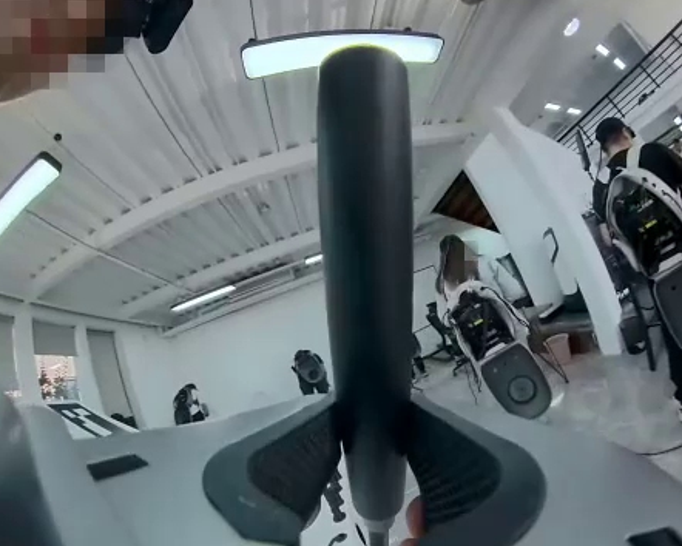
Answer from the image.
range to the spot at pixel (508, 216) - 2.34 meters
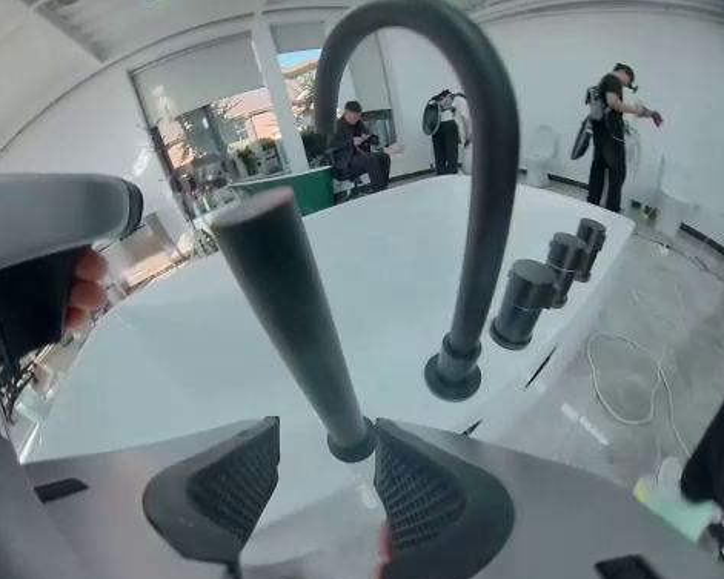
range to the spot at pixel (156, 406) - 0.41 meters
